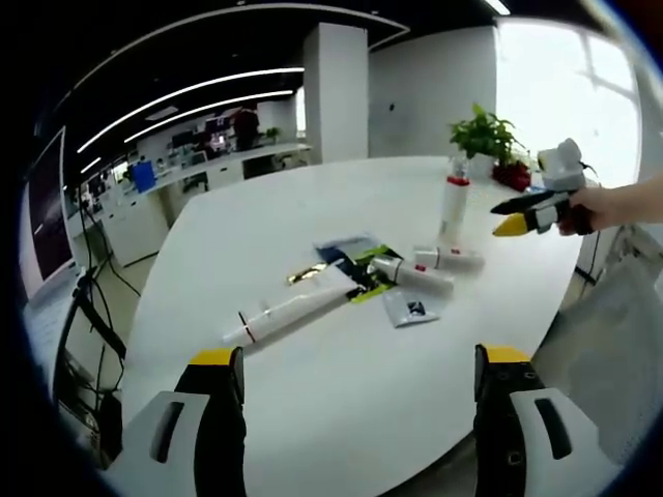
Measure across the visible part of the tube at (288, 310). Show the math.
Real size ≈ 3.7 cm
Endpoints: (280, 294), (294, 321)
Size in the image = √((294 - 280)² + (321 - 294)²) = 30 px
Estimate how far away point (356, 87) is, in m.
2.248
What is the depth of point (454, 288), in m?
0.298
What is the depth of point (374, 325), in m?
0.254
